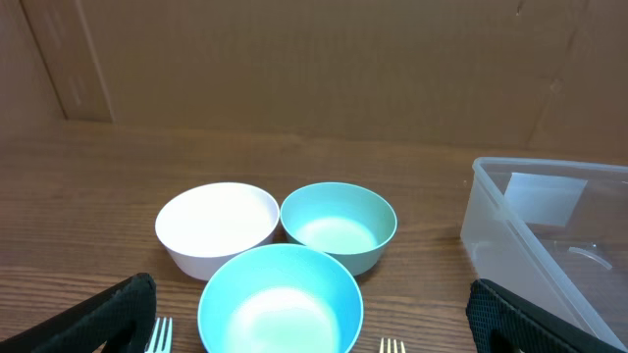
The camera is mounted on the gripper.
Lateral shift needed to align the end effector with the blue bowl near (280, 305)? Should be 30 millimeters to the left.
distance gripper fingertips→the green cup near (339, 219)? About 293 millimeters straight-line.
How much more must the gripper move forward for its fingers to be level with the blue bowl near (280, 305)? 130 millimeters more.
